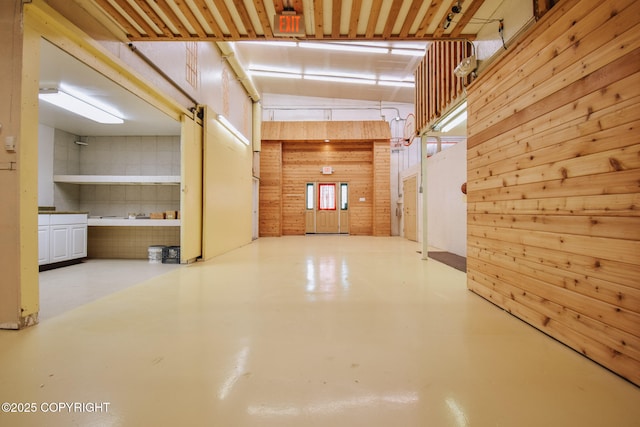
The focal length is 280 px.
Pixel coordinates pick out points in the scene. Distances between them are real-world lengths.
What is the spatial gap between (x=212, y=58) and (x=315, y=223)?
7.14 m

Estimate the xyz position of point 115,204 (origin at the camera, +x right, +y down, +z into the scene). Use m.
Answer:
(-4.20, -0.19, 5.82)

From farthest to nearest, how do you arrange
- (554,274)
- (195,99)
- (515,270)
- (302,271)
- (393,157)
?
(393,157)
(195,99)
(302,271)
(515,270)
(554,274)

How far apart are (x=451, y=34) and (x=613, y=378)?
3484 millimetres

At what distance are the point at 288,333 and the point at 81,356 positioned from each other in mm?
1349

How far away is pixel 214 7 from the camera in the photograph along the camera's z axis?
2.94 m

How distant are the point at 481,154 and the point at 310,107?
9.46 m

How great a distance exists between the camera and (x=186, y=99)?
16.7ft

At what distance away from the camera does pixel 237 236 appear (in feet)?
25.1

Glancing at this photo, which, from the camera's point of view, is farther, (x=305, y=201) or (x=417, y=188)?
(x=305, y=201)

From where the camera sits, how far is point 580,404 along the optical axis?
1388mm

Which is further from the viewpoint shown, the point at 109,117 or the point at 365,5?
the point at 109,117

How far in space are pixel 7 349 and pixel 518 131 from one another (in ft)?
14.0

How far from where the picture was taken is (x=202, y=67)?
5645 mm

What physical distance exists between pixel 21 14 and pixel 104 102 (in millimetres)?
2174

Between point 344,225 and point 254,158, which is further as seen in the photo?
point 344,225

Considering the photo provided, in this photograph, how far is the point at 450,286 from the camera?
363 centimetres

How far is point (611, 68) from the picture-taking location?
1.71m

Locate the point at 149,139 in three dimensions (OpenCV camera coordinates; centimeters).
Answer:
(-353, -153, 586)

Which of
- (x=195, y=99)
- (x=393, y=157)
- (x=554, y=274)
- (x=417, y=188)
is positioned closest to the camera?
(x=554, y=274)

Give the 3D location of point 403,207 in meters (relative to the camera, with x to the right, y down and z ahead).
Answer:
(3.03, -0.22, 10.28)

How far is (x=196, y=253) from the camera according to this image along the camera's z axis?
5.39m

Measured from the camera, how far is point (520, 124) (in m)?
2.52
